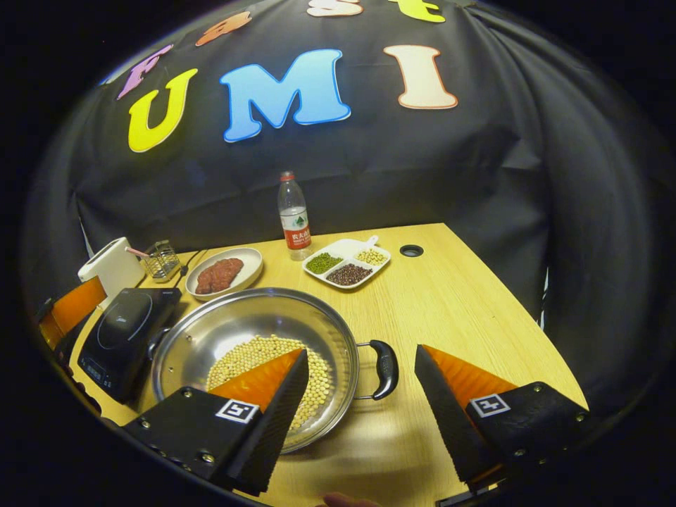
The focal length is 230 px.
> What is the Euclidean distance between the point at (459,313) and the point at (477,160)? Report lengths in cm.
Approx. 49 cm
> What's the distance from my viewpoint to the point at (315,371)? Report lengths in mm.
Approx. 236 mm
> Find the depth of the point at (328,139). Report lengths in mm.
Approx. 518 mm
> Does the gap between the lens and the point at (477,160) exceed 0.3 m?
Yes
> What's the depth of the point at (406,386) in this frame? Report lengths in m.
Approx. 0.21 m
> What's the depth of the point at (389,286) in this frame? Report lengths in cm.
Approx. 40 cm
